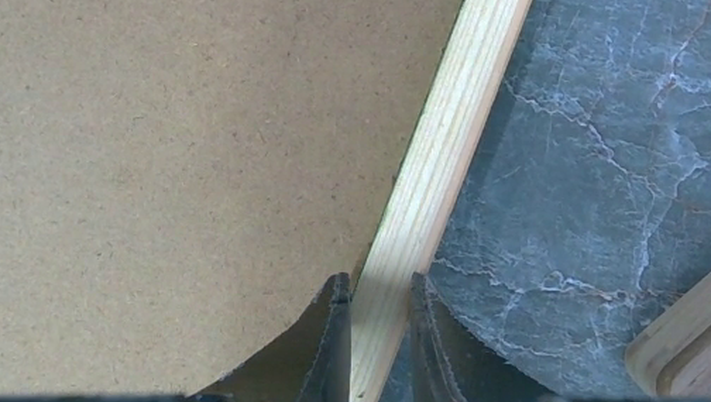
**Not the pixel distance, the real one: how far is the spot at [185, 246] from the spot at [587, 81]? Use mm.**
117

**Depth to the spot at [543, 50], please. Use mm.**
164

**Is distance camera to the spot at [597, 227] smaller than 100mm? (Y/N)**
N

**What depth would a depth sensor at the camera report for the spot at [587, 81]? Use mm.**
164

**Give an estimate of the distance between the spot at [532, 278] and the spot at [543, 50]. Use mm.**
63

